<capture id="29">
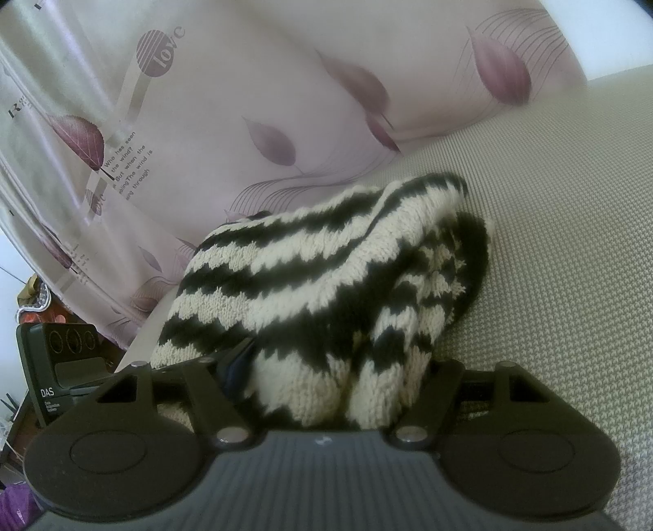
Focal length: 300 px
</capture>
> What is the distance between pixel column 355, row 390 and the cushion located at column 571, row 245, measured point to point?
135 mm
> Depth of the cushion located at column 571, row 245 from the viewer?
119 mm
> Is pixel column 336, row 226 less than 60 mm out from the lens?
no
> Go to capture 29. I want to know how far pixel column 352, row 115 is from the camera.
323 mm
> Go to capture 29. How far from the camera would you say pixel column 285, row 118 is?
349 mm
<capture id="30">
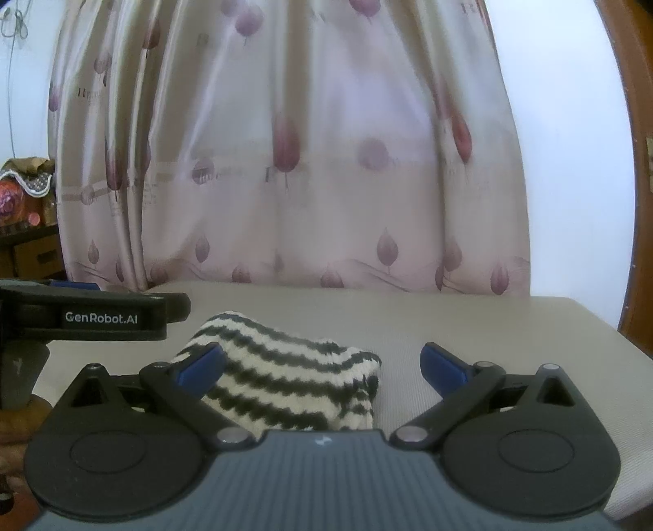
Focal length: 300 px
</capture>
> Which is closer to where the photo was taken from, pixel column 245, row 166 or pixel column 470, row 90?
pixel column 470, row 90
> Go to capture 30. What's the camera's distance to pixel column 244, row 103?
714 mm
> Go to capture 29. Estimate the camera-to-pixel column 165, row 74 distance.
321 mm
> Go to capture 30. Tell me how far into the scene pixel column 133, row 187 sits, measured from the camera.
744 mm
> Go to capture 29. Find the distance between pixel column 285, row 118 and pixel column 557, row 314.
359 mm
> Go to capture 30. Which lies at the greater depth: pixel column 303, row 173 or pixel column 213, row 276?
pixel column 213, row 276
